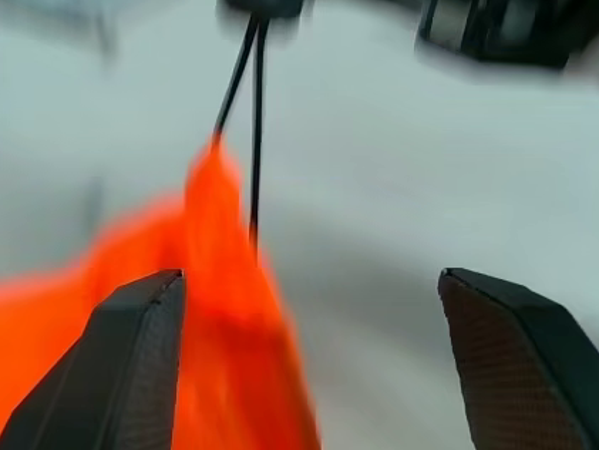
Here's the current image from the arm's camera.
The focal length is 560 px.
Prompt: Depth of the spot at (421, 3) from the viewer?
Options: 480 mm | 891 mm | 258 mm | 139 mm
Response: 139 mm

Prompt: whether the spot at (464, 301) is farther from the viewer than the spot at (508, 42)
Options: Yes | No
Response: No

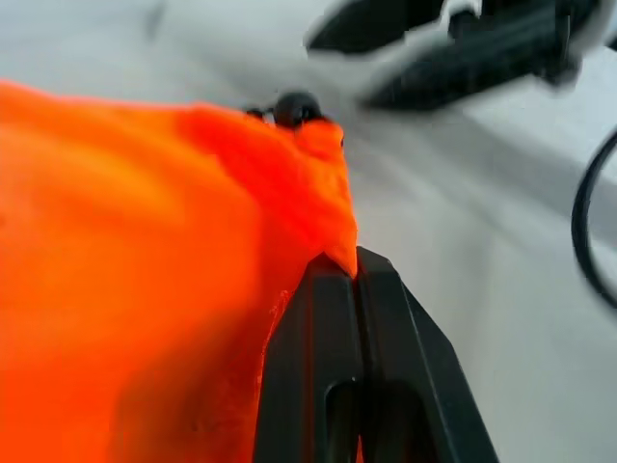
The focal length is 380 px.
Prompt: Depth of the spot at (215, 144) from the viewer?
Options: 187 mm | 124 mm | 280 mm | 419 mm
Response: 124 mm

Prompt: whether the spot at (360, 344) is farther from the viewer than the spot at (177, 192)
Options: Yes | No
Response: No

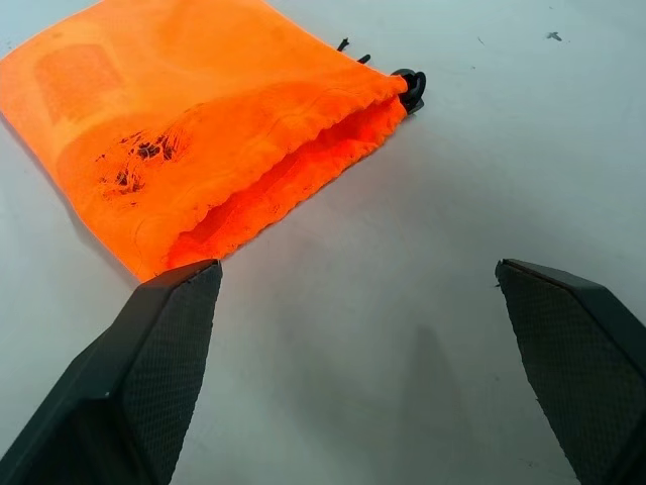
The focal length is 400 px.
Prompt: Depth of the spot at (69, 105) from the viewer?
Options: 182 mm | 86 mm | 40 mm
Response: 182 mm

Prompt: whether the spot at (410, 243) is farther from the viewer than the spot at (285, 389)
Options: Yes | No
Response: Yes

